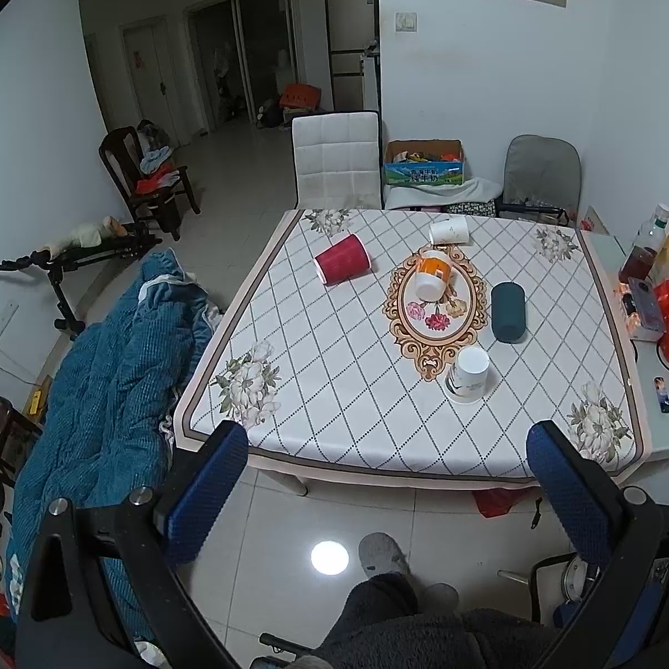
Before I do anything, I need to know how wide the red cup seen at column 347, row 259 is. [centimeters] Something like 7.7 cm.
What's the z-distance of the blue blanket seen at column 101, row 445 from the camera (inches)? Depth: 33.5 in.
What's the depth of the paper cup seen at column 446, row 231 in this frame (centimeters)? Looks like 80.1 cm.
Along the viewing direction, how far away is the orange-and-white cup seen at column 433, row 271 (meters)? The camera is 0.678 m from the orange-and-white cup seen at column 433, row 271.
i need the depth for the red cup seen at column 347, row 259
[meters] Close to 0.721 m.
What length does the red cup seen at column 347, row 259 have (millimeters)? 112 mm or so.
